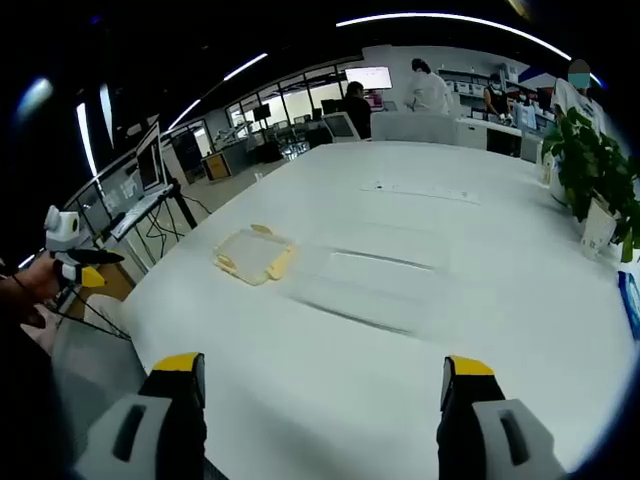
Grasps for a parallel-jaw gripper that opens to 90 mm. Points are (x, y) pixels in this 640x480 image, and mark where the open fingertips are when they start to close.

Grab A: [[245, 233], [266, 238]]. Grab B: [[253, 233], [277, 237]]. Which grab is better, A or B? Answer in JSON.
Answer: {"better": "B", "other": "finger_hits_object"}

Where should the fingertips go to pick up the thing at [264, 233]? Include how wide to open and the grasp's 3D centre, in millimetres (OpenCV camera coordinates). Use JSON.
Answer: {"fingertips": [[253, 233], [277, 238]], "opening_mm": 74, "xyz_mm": [-116, -43, 411]}

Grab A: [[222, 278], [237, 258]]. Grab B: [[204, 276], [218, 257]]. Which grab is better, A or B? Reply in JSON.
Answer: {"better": "A", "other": "misses"}

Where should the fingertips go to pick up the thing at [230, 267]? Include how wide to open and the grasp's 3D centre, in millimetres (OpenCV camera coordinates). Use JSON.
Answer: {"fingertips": [[219, 277], [236, 257]], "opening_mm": 53, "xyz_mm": [-172, 19, 358]}

